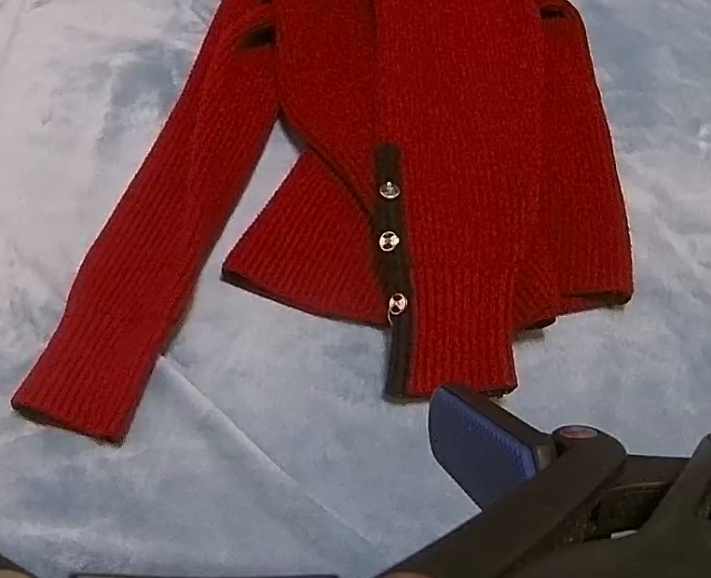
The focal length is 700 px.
Q1. How far is the light blue bed at (136,34) away from the point at (347,186)?
A1. Approximately 28.0 centimetres.

Q2. Guess how far the red knit cardigan at (416,118) is from the lens.
A2. Approximately 54.3 centimetres.

